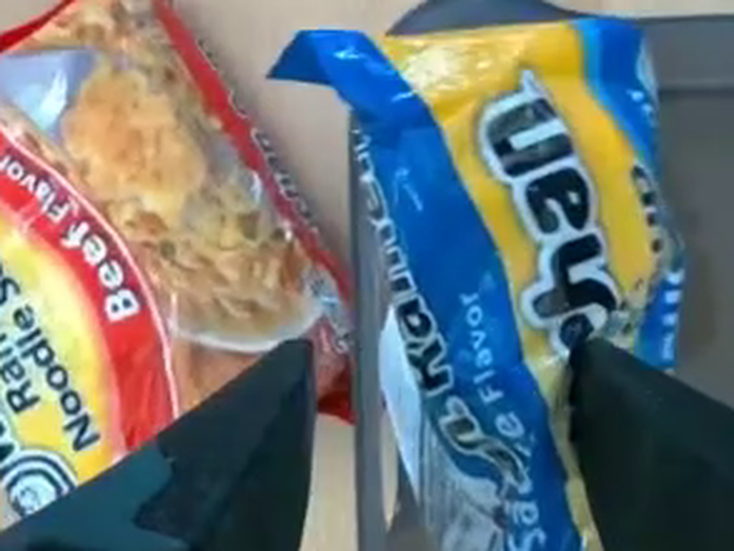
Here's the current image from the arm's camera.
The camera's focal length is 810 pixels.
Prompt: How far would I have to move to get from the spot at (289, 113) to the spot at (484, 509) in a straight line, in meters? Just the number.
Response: 0.134

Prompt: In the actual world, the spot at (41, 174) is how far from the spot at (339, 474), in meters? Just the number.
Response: 0.110

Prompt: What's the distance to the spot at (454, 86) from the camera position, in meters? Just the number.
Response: 0.108

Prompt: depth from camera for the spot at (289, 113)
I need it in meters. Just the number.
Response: 0.215

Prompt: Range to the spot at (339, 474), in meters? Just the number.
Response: 0.222

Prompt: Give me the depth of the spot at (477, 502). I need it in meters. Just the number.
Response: 0.109

